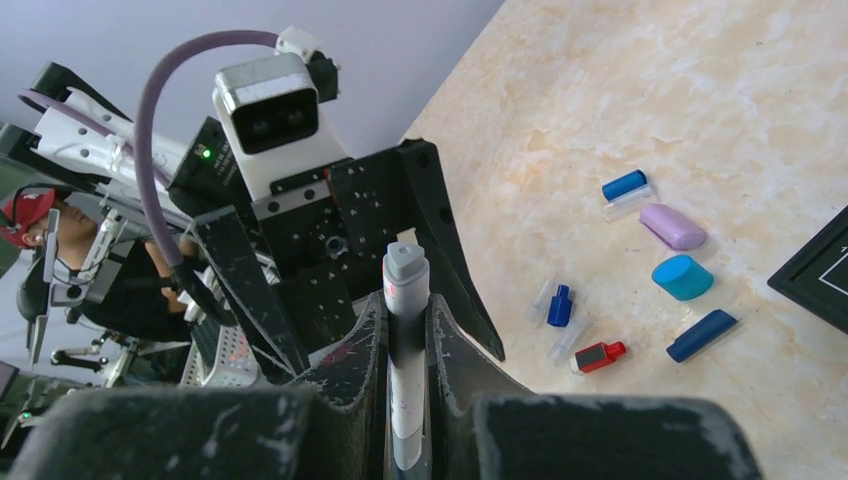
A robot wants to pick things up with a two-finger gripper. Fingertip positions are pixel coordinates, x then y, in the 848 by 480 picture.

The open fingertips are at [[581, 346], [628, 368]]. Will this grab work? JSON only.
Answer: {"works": false, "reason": "blocked"}

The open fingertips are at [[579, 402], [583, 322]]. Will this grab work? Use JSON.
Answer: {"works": false, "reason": "blocked"}

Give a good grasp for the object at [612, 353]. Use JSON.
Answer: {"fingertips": [[600, 319], [603, 402]]}

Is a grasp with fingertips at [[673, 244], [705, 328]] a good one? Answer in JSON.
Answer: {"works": true}

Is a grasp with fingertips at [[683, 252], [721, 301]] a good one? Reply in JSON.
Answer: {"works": true}

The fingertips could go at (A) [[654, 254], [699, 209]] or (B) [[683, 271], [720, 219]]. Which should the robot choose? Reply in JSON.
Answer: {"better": "A", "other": "blocked"}

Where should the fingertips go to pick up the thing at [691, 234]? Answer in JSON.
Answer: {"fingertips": [[650, 253], [700, 207]]}

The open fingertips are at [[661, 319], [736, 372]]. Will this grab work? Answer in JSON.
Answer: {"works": true}

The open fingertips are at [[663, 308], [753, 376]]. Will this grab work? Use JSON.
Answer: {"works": false, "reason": "blocked"}

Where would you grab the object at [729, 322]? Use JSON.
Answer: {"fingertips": [[659, 368], [752, 306]]}

